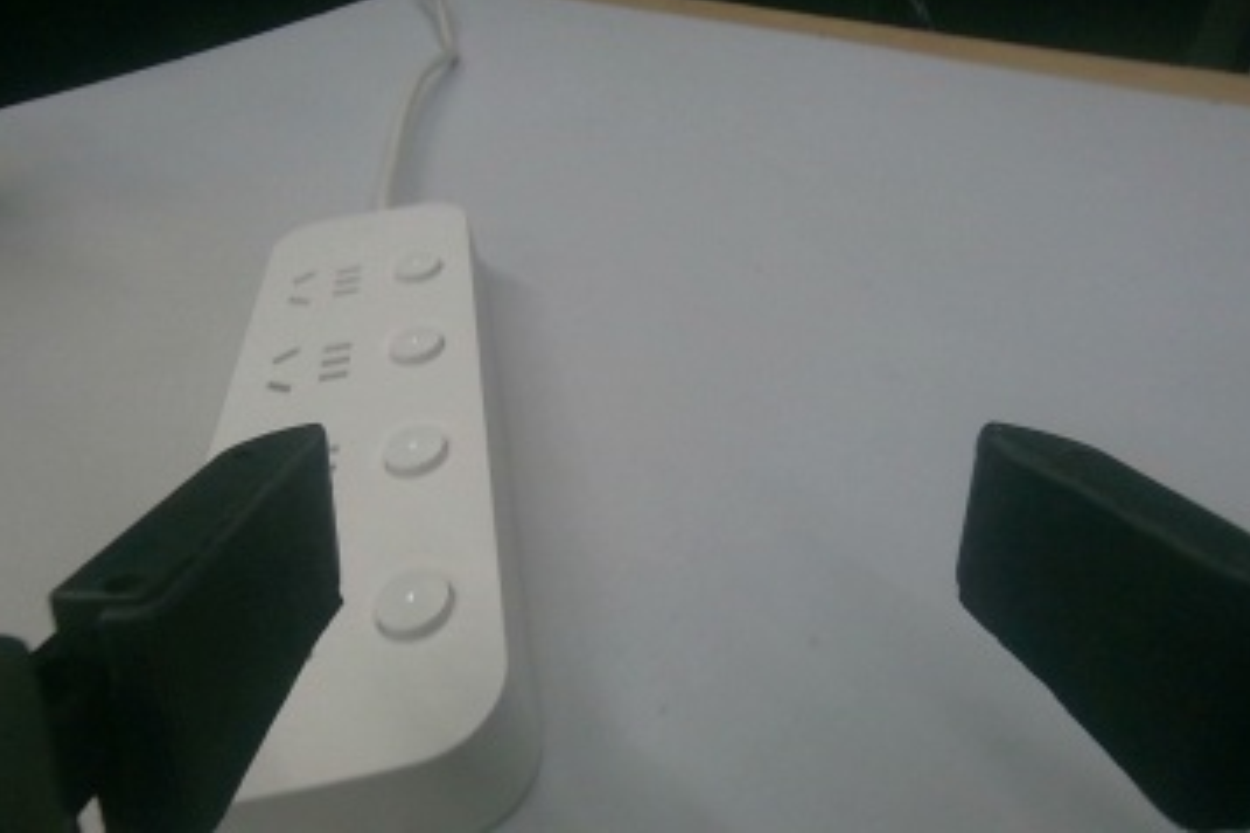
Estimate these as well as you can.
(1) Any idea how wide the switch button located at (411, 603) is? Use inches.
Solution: Just about 0.6 inches.
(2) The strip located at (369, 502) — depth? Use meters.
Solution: The strip located at (369, 502) sits about 0.163 meters away.
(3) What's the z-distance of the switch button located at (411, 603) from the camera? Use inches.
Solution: About 5.6 inches.
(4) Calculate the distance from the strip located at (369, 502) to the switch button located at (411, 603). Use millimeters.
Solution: Close to 30 millimeters.
